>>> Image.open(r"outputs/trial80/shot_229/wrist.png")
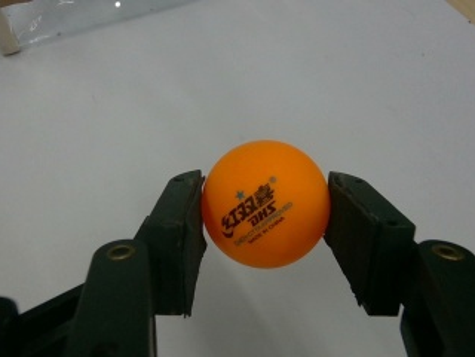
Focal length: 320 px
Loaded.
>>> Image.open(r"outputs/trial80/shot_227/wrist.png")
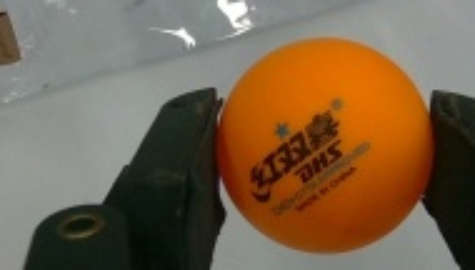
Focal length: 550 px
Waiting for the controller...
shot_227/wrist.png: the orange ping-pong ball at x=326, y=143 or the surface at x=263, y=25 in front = orange ping-pong ball at x=326, y=143
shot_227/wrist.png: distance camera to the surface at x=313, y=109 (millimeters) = 82
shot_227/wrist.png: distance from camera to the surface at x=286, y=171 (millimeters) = 83
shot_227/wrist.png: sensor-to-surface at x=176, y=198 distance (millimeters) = 71
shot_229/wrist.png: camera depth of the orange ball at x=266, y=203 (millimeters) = 73
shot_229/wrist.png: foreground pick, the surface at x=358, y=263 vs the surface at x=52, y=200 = surface at x=358, y=263
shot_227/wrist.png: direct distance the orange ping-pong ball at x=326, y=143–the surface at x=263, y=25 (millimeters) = 198
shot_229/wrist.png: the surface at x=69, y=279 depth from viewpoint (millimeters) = 149
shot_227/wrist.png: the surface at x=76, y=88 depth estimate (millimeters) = 245
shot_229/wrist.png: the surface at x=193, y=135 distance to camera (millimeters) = 189
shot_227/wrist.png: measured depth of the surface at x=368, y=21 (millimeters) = 280
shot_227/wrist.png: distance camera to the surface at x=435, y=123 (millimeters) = 88
